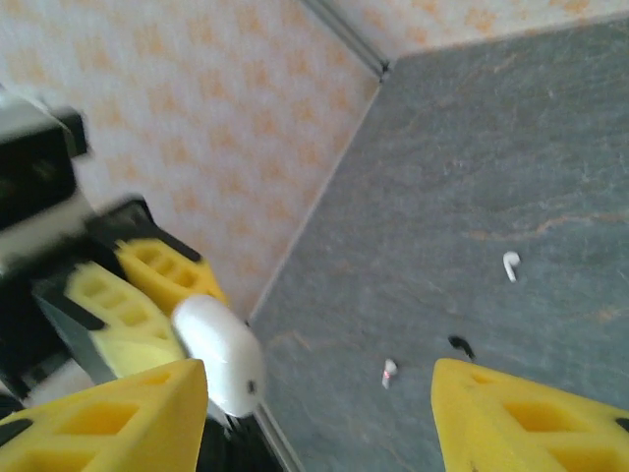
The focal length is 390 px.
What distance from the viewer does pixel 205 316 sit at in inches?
5.82

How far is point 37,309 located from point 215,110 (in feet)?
2.09

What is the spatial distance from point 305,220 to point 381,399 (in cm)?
41.7

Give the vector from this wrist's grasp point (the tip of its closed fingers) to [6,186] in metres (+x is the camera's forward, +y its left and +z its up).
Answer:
(0.055, 0.122, 0.053)

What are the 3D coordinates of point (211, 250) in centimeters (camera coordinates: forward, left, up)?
(81.4, 22.6, -3.7)

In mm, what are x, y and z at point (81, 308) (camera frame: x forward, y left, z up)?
(153, 96, -30)

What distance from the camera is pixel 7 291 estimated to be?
15.9cm

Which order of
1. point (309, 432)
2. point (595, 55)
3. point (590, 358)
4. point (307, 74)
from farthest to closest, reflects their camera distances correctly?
1. point (307, 74)
2. point (309, 432)
3. point (595, 55)
4. point (590, 358)

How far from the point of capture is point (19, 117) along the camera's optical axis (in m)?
0.15

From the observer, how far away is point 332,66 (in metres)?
0.83

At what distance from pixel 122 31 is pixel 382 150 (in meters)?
0.49

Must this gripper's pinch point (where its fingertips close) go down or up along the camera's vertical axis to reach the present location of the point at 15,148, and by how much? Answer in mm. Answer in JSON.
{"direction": "up", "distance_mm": 67}

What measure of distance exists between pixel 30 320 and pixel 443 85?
0.67 meters

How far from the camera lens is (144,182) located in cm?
71.4

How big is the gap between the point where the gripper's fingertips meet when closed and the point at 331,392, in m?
0.51

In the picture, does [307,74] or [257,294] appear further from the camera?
[257,294]

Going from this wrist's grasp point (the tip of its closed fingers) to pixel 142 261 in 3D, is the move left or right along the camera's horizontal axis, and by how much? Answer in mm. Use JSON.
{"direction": "left", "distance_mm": 85}

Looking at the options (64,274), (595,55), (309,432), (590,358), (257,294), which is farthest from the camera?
(257,294)

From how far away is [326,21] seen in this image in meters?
0.79

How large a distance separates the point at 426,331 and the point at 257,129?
1.728 ft

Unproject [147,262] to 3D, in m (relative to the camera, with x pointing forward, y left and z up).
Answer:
(0.186, 0.083, -0.014)

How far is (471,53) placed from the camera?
64.0 centimetres

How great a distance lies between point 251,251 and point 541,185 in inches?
23.16

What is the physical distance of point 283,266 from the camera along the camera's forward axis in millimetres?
800

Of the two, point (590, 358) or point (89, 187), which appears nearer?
point (590, 358)

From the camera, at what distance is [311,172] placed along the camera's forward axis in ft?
2.88

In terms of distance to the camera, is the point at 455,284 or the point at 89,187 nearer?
the point at 455,284
